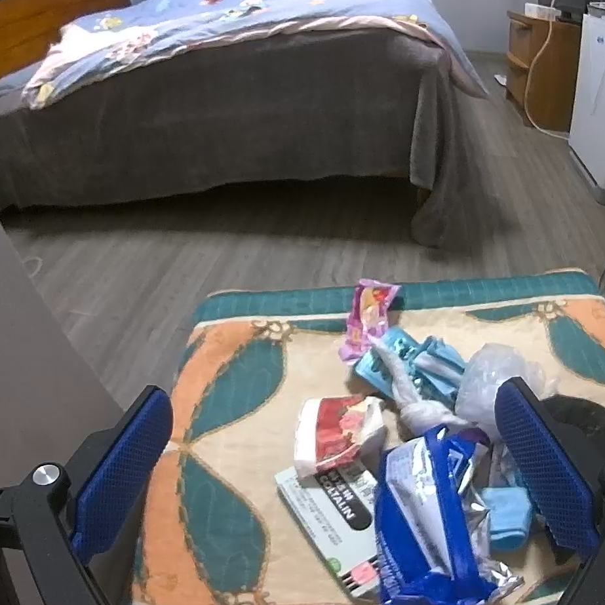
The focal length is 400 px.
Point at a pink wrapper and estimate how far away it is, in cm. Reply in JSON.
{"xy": [370, 317], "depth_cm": 43.1}
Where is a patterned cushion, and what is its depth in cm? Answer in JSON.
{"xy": [217, 399], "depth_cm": 38.3}
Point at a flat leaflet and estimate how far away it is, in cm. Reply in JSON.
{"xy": [329, 510], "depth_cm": 27.6}
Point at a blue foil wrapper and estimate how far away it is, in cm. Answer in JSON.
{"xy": [427, 524], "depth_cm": 22.9}
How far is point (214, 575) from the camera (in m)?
0.245
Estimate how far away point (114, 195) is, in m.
1.105
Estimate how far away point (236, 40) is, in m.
0.797
